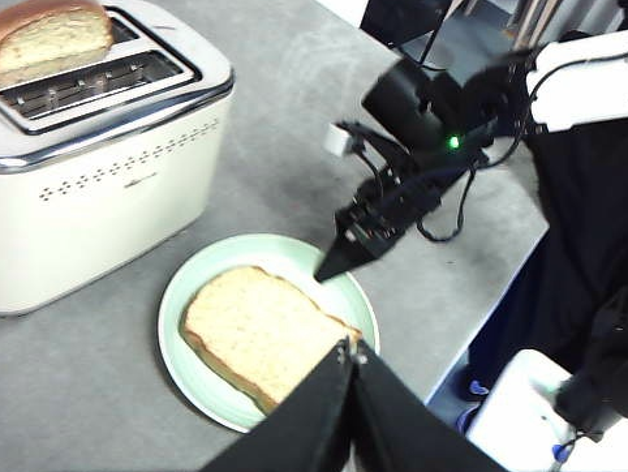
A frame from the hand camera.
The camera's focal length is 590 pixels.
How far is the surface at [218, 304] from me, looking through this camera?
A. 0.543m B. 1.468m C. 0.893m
A.
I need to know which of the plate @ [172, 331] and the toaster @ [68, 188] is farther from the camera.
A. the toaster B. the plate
B.
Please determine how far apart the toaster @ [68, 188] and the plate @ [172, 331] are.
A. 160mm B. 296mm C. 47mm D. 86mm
A.
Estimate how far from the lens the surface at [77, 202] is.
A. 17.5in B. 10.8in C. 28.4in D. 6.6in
A.
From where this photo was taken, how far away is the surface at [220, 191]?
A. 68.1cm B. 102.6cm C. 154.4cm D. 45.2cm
A.
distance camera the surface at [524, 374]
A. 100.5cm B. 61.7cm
B.
